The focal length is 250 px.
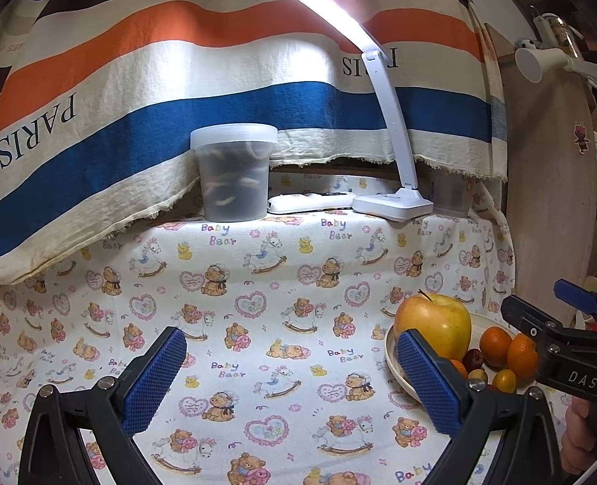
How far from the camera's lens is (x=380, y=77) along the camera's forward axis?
0.851ft

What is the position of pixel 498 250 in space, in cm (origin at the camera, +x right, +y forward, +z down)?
(38.6, 37.1, 0.9)

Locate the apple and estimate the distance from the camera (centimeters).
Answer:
(432,325), 20.1 centimeters

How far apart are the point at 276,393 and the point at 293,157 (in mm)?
273

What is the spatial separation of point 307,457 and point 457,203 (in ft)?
1.353

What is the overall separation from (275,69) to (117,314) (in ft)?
1.208

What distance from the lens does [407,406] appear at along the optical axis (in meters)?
0.181

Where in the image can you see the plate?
(391, 351)

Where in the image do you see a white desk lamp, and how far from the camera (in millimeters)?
[393, 202], 307 millimeters

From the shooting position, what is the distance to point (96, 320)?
228 millimetres

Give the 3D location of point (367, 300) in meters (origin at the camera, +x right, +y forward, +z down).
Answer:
(0.091, 0.315, 0.075)

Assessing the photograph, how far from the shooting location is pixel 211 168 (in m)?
0.256

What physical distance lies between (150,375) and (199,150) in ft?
0.788

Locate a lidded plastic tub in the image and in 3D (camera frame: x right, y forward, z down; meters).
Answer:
[234,173], at (-0.069, 0.259, -0.075)

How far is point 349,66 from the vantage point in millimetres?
340

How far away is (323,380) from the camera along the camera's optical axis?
0.226 metres

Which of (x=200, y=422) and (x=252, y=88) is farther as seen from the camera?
(x=252, y=88)

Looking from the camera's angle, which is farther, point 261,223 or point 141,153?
point 261,223

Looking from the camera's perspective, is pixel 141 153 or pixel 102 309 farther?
pixel 102 309

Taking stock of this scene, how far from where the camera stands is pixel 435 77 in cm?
25.7

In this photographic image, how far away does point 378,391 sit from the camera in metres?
0.203
